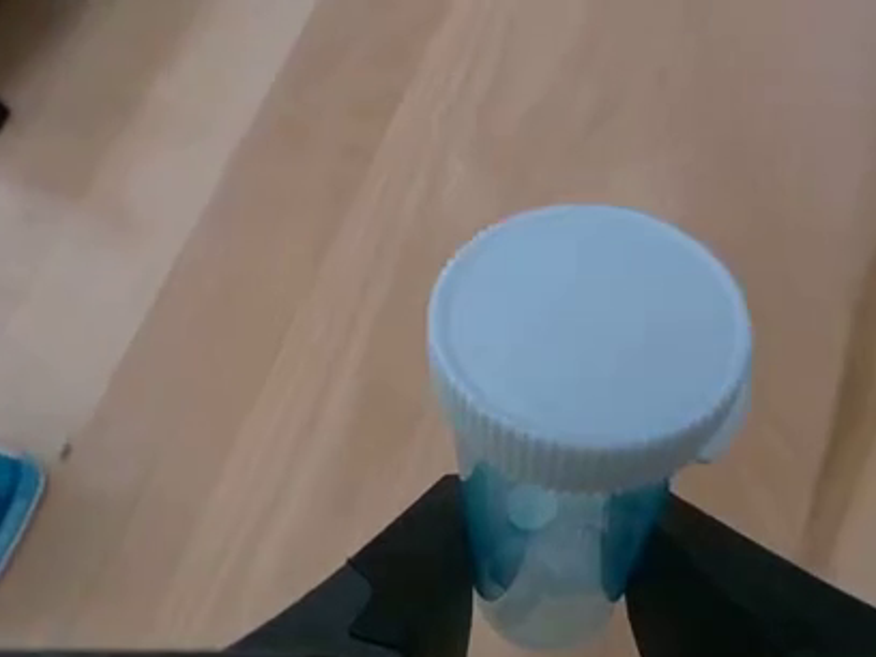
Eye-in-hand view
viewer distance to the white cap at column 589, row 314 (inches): 2.1
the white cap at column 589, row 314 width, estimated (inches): 1.0
